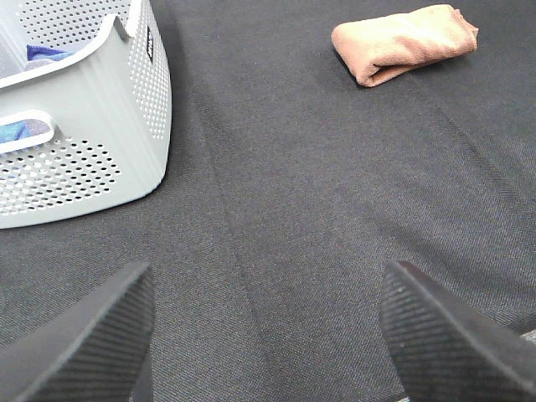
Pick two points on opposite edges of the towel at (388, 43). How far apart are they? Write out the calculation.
Actual size ≈ 15.9 cm
Edge pixels: (344, 60), (462, 17)
Size in the image = √((462 - 344)² + (60 - 17)²) = 126 px
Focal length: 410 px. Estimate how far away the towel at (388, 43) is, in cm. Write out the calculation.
Distance from the camera = focal length × actual size / size in the image = 410 × 15.9 / 126 = 51.7 cm
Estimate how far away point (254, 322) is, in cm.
35.5
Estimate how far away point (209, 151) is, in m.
0.49
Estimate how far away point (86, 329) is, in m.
0.08
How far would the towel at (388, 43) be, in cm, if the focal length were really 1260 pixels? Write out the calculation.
Distance from the camera = focal length × actual size / size in the image = 1260 × 15.9 / 126 = 159.0 cm
